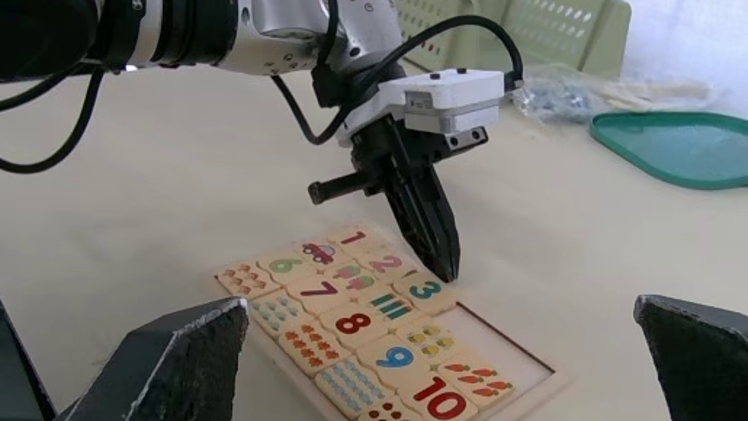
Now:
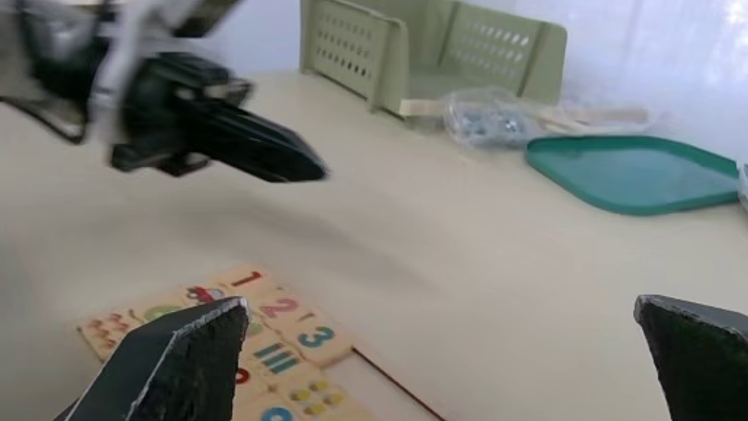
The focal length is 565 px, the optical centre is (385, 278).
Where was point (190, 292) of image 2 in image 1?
[306, 248]
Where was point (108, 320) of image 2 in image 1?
[239, 270]
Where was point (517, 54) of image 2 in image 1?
[579, 30]
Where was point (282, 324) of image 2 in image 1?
[390, 278]
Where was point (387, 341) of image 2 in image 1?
[483, 296]
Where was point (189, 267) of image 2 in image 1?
[298, 227]
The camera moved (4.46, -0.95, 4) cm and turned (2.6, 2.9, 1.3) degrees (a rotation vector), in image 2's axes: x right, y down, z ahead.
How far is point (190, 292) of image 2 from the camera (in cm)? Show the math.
Match in image 1: (306, 248)
Lens distortion: small
With the camera's turn undone = (306, 248) rotated by (-2.6, -2.9, -1.3) degrees = (276, 276)
Disparity in x = 276 - 190 = 86 px
Pixels from centre = 276 - 385 = -109 px
Depth = (focal length × move right - pixels from centre × move ahead) / disparity = (565 × 4.46 - (-109) × 4) / 86 = (2519.9 - (-436)) / 86 = 2955.9 / 86 = 34.4 cm
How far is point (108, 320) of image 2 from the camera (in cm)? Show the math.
Match in image 1: (239, 270)
Lens distortion: small
With the camera's turn undone = (239, 270) rotated by (-2.6, -2.9, -1.3) degrees = (208, 299)
Disparity in x = 208 - 108 = 100 px
Pixels from centre = 208 - 385 = -177 px
Depth = (focal length × move right - pixels from centre × move ahead) / disparity = (565 × 4.46 - (-177) × 4) / 100 = (2519.9 - (-708)) / 100 = 3227.9 / 100 = 32.3 cm
